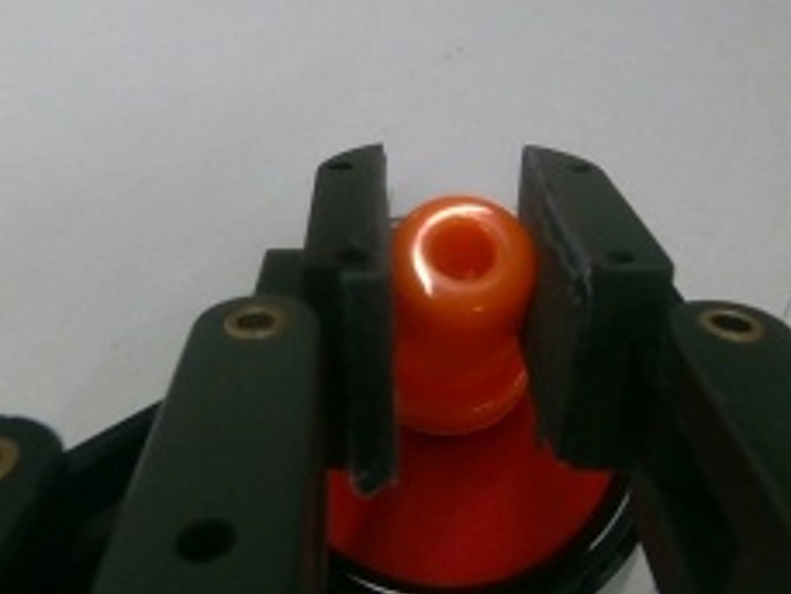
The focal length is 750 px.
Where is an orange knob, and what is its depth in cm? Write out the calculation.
Location: (464, 246)
Opposite edges: (464, 198), (464, 433)
Size in the image = 433 - 198 = 235 px
Actual size: about 3.1 cm
Distance from the camera = focal length * actual size / size in the image = 750 * 3.1 / 235 = 9.9 cm
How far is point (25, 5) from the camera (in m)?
0.17
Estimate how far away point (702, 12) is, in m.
0.18
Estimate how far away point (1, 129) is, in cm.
15.1
